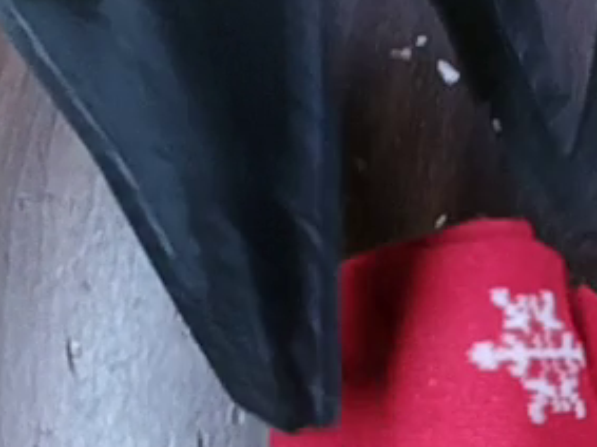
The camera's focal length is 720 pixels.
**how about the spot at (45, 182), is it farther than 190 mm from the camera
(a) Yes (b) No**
b

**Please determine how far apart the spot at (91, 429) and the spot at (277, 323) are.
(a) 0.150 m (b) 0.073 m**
b

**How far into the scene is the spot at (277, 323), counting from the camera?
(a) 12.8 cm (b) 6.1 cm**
b

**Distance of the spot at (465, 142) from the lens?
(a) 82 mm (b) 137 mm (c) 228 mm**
b

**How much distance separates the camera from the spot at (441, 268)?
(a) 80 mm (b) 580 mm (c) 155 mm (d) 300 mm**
a

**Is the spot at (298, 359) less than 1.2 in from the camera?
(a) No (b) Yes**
a

